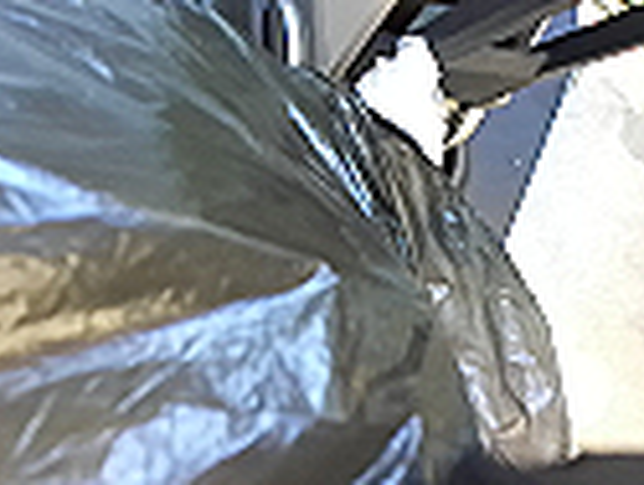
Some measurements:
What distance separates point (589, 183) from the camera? It's 1.069 meters away.
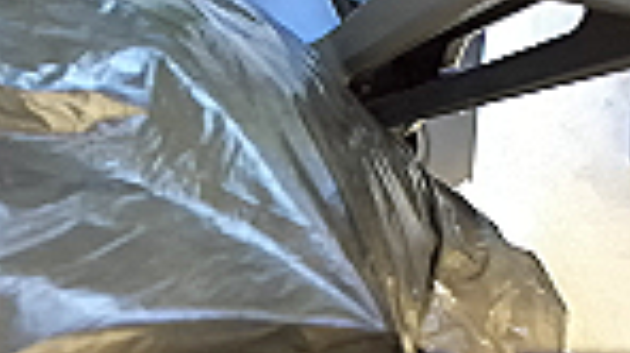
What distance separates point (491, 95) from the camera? It's 0.202 meters away.
